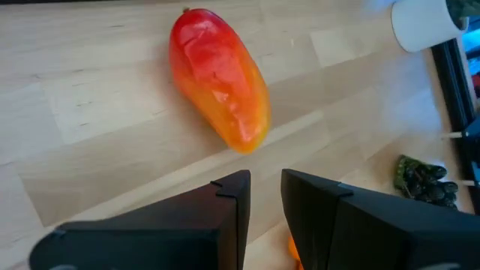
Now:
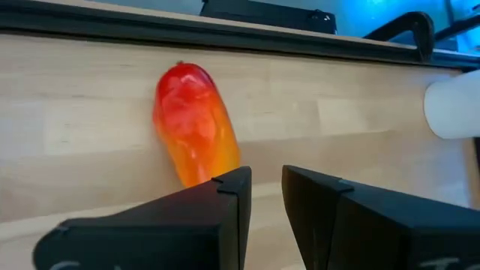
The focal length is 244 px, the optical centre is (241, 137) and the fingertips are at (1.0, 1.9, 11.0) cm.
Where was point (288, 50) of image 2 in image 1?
out of view
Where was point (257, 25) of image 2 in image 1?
out of view
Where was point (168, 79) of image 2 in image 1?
[180, 30]
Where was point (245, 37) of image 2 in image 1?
out of view
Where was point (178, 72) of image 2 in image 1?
[189, 20]
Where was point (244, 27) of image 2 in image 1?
out of view
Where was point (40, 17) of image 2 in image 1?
out of view
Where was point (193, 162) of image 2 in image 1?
[232, 113]
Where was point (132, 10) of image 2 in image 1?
out of view
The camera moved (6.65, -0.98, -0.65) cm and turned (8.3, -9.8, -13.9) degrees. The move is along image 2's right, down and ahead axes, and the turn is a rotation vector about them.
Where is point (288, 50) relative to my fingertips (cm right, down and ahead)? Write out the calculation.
In image 1: out of view, so can't triangulate
Estimated depth ≈ 28.1 cm
Right of the camera = (x − centre x) × depth / focal length = (288 − 241) × 28.1 / 244 = 5.4 cm
Down from the camera = (y − centre y) × depth / focal length = (50 − 137) × 28.1 / 244 = -10.0 cm
From the fingertips = (right, down, depth) − fingertips = (5.4, -10.0, 28.1) − (1.0, 1.9, 11.0) = (4.4, -11.9, 17.1) cm
Is that point where the fingertips would close? no
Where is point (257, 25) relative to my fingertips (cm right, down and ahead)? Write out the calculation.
In image 1: out of view, so can't triangulate
Estimated depth ≈ 26.5 cm
Right of the camera = (x − centre x) × depth / focal length = (257 − 241) × 26.5 / 244 = 1.7 cm
Down from the camera = (y − centre y) × depth / focal length = (25 − 137) × 26.5 / 244 = -12.2 cm
From the fingertips = (right, down, depth) − fingertips = (1.7, -12.2, 26.5) − (1.0, 1.9, 11.0) = (0.7, -14.1, 15.5) cm
Is that point where the fingertips would close? no
